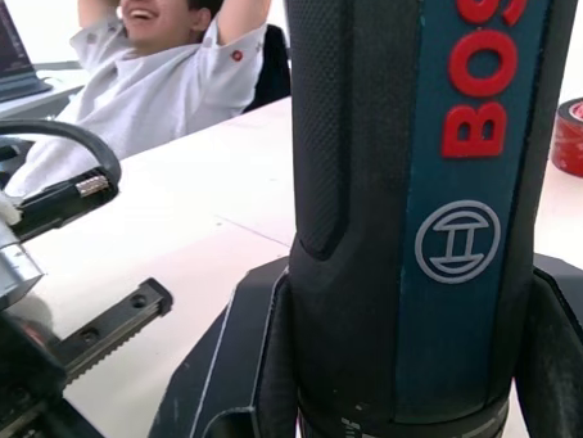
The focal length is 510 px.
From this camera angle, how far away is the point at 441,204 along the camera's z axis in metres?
0.061

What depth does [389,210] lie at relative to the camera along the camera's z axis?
62mm

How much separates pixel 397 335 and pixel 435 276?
1.0cm

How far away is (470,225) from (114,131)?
94.0 centimetres

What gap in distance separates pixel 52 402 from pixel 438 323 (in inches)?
4.65

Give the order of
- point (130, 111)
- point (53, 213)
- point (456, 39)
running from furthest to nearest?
point (130, 111) > point (53, 213) > point (456, 39)

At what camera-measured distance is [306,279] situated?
2.86 inches

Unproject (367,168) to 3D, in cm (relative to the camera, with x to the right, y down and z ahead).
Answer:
(0.9, -0.6, 6.1)

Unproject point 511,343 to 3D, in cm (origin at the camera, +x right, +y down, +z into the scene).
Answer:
(3.3, 1.9, 7.1)

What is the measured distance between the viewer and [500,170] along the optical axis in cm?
6.3

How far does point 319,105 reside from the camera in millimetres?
63

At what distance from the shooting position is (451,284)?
6.4cm

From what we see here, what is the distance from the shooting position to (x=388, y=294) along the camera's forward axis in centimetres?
6.5

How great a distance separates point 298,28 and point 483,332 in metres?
0.048

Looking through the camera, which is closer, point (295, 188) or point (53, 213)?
point (295, 188)

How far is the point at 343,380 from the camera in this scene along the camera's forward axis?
73 millimetres

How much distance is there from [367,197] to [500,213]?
1.8 centimetres

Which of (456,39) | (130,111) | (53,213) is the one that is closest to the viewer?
(456,39)

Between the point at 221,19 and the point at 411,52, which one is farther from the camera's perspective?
the point at 221,19

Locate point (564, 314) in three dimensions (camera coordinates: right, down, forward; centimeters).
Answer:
(3.8, 1.3, 6.6)

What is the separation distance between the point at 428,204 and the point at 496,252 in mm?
12

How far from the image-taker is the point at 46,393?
0.135 metres
